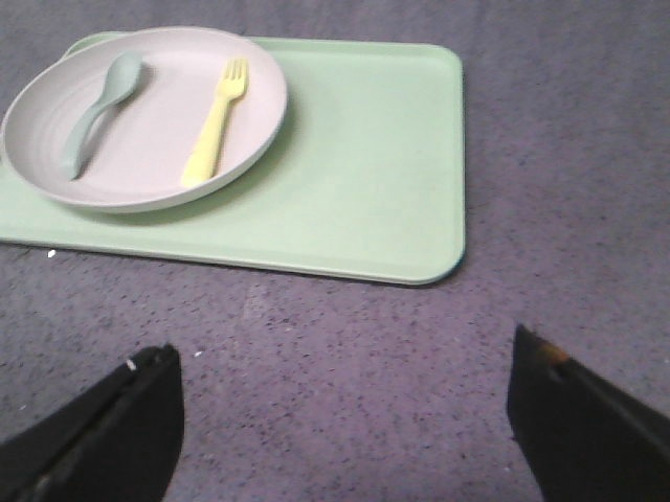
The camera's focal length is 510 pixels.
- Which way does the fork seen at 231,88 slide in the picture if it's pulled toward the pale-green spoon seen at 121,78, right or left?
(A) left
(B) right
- (A)
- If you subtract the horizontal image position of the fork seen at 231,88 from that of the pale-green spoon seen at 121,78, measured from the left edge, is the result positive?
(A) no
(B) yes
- (A)
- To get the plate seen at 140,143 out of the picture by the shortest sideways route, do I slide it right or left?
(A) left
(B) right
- (A)
